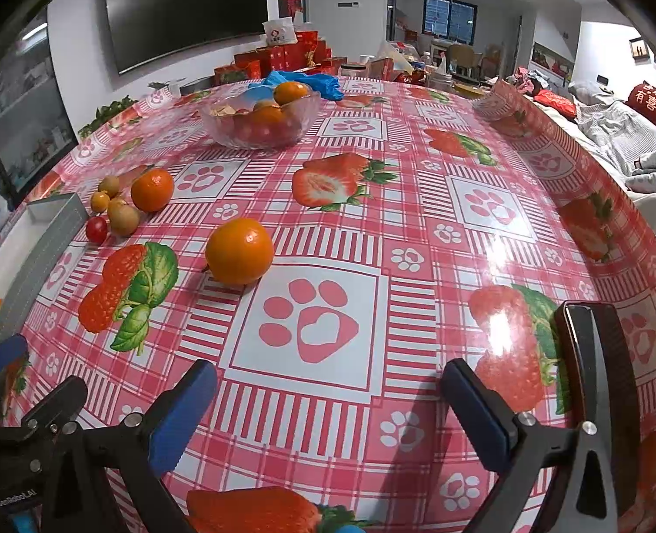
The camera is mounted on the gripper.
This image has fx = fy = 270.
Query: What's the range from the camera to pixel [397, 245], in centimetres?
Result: 16.0
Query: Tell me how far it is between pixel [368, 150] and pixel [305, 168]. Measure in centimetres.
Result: 6.9
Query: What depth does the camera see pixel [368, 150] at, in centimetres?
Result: 24.2
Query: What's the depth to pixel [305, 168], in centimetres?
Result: 22.0
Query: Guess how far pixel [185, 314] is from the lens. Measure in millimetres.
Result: 131
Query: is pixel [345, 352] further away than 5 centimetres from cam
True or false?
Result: true
